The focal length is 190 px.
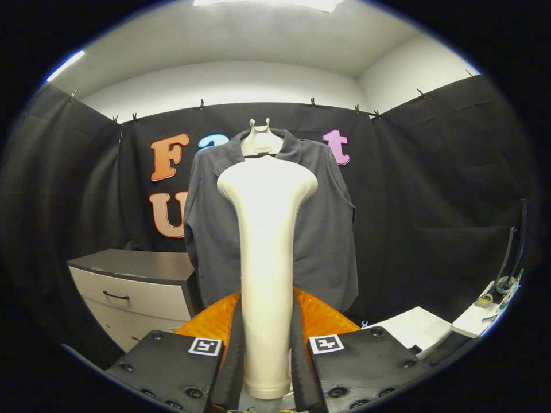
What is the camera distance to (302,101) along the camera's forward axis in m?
1.327

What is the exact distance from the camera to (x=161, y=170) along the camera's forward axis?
40.89 inches

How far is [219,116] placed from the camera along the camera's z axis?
1.108m

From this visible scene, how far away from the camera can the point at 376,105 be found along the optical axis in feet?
4.453

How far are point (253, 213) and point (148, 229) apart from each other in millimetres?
1278

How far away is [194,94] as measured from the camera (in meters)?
1.152

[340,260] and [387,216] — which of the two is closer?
[340,260]

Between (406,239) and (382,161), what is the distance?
2.211 feet

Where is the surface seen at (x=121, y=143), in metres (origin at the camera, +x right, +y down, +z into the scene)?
(-1.141, -0.549, 0.931)

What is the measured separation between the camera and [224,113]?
1113 mm

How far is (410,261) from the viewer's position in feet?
3.083

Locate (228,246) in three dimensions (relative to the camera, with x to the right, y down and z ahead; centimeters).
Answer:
(-11.6, 11.3, 43.7)

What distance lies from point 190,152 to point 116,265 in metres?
0.912

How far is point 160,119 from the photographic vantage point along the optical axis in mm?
1024

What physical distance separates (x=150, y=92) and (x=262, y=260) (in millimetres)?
1953

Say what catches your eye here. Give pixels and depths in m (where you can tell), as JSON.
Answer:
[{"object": "grey-topped drawer cabinet", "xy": [136, 281], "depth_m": 0.372}, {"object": "grey shirt", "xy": [320, 229], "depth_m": 0.463}, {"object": "plain white ceiling", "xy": [251, 40]}, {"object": "garment steamer", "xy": [267, 258], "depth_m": 0.120}]

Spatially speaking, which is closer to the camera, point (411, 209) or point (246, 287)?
point (246, 287)

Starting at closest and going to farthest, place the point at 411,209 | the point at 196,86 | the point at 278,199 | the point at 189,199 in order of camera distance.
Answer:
1. the point at 278,199
2. the point at 189,199
3. the point at 411,209
4. the point at 196,86
